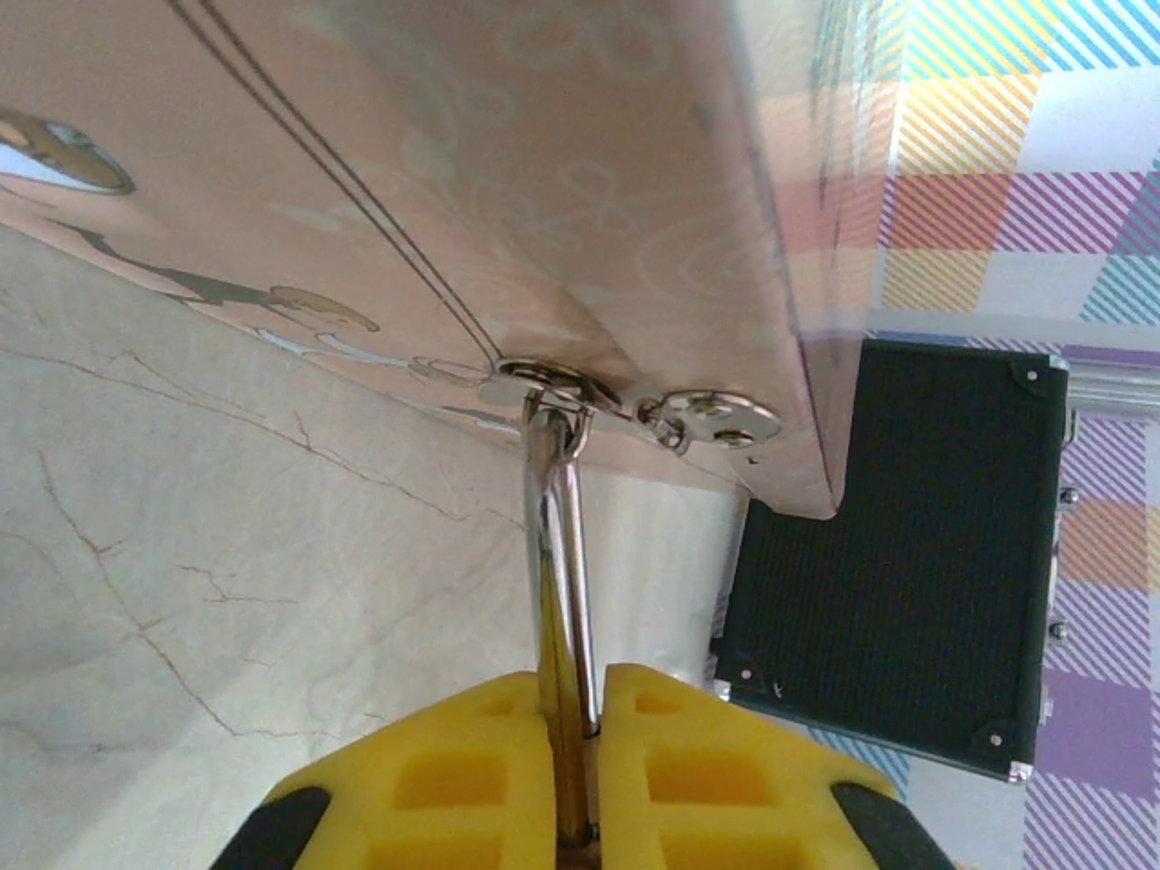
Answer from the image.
<question>What is the real-world size of the black rectangular case at (907, 544) at its longest?</question>
<answer>~29.3 cm.</answer>
<question>what's the real distance the cream desk at (218, 600) to the black rectangular case at (907, 544)</question>
<answer>~49.2 cm.</answer>
<question>What's the depth to the black rectangular case at (907, 544)?</question>
<answer>~50.4 cm.</answer>
